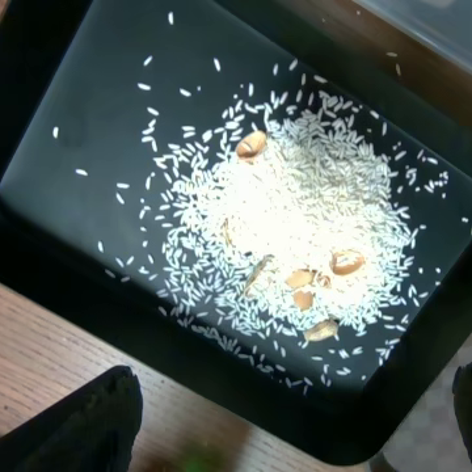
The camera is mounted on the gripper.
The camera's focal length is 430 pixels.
Q1. If I wanted my jaws lined up with the shallow black rectangular tray at [338, 425], how far would I slide sideways (centimeters)? Round it. Just the number. Count right as positive.
A1. 3

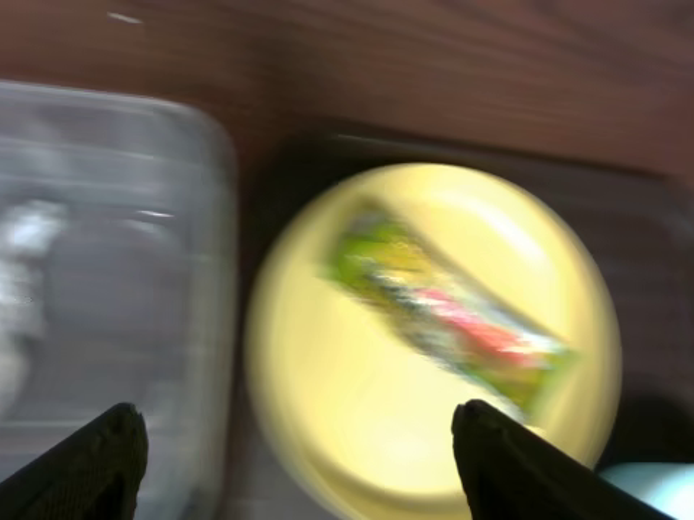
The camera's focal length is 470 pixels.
Q2. If I wanted my jaws lined up with the yellow plate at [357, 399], how far would I slide sideways (centimeters)? Round it. Just the number. Positive means right.
A2. 3

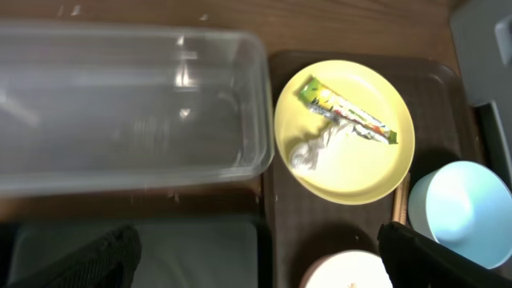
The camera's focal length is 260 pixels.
Q3. If I wanted my jaws lined up with the yellow plate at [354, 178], how far would I slide sideways (centimeters)? Round it. Just the number. Use signs: + is right.
A3. 12

